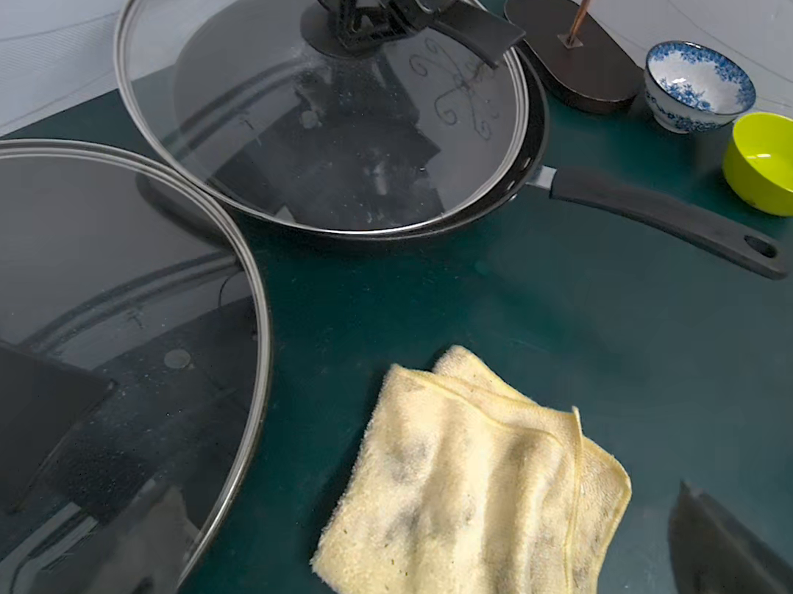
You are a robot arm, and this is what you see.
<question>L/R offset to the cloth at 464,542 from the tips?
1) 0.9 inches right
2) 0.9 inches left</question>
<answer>1</answer>
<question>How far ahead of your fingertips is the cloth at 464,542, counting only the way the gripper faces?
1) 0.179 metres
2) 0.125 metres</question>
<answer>2</answer>
